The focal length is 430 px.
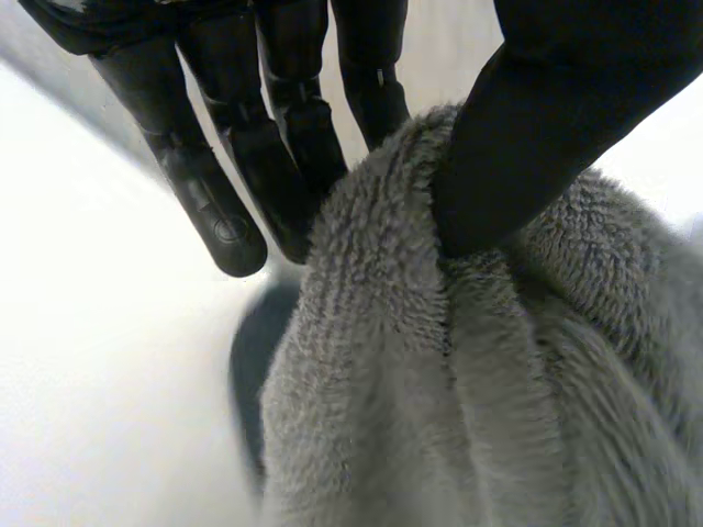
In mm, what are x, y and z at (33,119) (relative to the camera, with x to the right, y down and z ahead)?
(-345, -160, 462)

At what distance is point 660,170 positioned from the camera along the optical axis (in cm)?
36.0

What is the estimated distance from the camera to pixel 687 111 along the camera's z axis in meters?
0.38

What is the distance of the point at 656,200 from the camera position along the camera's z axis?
0.34 metres

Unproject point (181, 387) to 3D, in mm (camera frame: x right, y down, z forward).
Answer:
(-160, 113, 403)

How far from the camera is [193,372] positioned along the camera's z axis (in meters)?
0.42

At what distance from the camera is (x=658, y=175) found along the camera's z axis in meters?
0.36

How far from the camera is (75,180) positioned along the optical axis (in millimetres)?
453

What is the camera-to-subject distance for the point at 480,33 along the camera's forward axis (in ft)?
1.60

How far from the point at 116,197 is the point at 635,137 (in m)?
0.55

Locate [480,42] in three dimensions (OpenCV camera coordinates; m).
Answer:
(0.146, -0.258, 0.490)

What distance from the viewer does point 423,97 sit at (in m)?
0.51

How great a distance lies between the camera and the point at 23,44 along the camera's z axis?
49.4 cm
